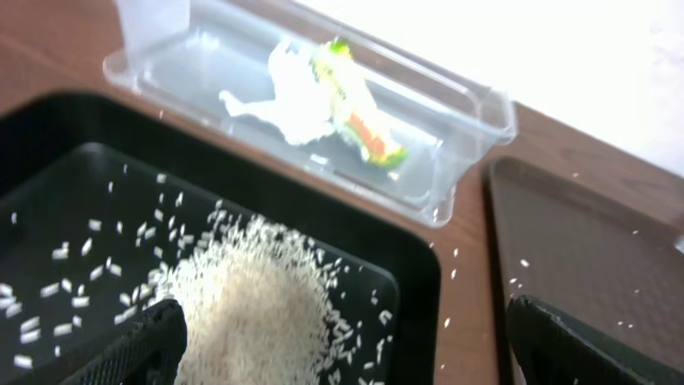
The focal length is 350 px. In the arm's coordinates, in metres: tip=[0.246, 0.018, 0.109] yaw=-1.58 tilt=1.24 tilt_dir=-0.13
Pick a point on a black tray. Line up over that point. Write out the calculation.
Black tray: pixel (75, 135)
Where the gripper would land: below the image
Offset right in the image ≈ -0.154 m
Offset up in the image ≈ 0.147 m
Image right, in the arm's axes = (cos(yaw), sin(yaw)) = (cos(-1.58), sin(-1.58)) = (-0.009, -1.000)
Image up, in the arm's axes = (-sin(yaw), cos(yaw)) = (1.000, -0.009)
Move = offset right × image right + offset up × image up = -0.154 × (-0.009, -1.000) + 0.147 × (1.000, -0.009) = (0.148, 0.153) m
Target = tip + move = (0.246, 0.018) + (0.148, 0.153) = (0.394, 0.171) m
Length of the move = √(0.148² + 0.153²) = 0.213 m
Lined up before moving (within 0.02 m)? 0.213 ≥ 0.02, so no
